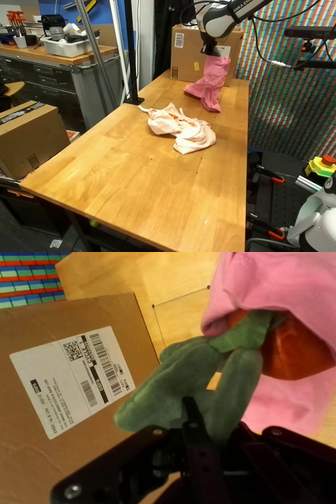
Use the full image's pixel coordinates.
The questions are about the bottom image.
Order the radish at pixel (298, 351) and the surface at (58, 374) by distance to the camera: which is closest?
radish at pixel (298, 351)

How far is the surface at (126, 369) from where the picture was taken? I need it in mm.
387

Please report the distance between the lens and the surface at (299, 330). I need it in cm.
15.8

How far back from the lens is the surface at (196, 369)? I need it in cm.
16.0

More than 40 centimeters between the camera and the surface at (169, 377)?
no

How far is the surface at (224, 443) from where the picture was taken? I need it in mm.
120

